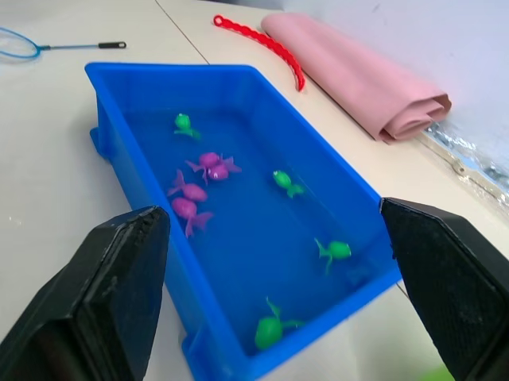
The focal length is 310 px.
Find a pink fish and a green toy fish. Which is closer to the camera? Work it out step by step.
Pink fish: at (186, 209), depth ≈ 27.8 cm
Green toy fish: at (183, 122), depth ≈ 35.4 cm
Depths: 27.8 < 35.4
Closer to the camera: pink fish
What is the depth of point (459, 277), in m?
0.064
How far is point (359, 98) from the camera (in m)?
0.590
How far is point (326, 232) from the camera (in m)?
0.335
